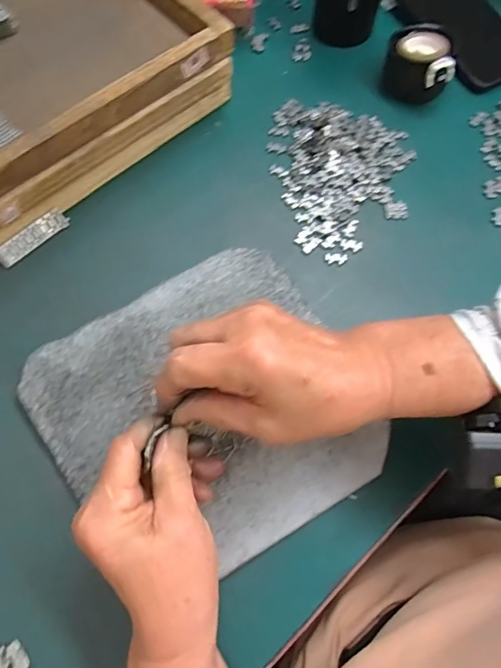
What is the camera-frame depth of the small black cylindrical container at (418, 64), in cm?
44.5
